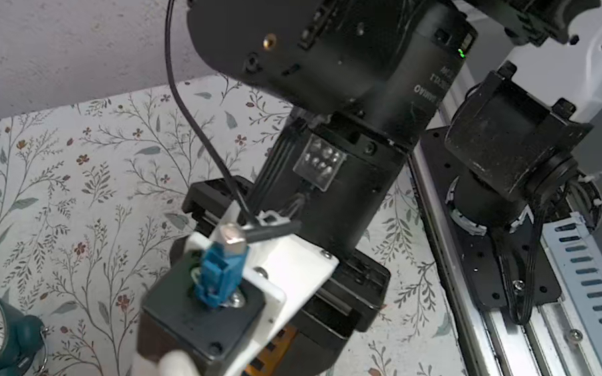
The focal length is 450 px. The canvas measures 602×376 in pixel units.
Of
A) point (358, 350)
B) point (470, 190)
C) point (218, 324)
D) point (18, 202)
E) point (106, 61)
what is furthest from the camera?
point (106, 61)

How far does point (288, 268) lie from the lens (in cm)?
17.3

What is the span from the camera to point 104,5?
0.589 meters

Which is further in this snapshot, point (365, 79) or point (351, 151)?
point (351, 151)

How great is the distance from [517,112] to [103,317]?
0.414m

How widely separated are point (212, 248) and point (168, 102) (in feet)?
1.728

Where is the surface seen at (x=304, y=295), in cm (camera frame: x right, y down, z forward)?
(0.0, 3.8, 16.7)

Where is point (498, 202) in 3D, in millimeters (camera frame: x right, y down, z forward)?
(176, 16, 444)

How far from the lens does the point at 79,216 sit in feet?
1.694

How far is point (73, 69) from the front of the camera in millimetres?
646

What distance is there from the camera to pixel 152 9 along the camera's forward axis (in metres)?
0.602

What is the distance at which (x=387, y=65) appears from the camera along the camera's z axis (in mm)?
172

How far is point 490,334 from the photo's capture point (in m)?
0.423

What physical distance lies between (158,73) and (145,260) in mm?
309

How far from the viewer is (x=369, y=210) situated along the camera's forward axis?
0.208 metres

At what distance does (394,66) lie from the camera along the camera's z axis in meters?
0.175

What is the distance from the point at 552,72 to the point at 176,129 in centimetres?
40.8

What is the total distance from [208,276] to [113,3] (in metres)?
0.565

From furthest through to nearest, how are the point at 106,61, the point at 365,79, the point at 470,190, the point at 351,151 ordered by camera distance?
the point at 106,61 > the point at 470,190 > the point at 351,151 > the point at 365,79

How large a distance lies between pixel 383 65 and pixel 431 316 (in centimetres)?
31.3

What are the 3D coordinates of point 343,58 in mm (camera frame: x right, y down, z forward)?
(12, -38, 156)

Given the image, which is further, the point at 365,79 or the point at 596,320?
the point at 596,320

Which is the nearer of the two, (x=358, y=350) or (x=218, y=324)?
(x=218, y=324)
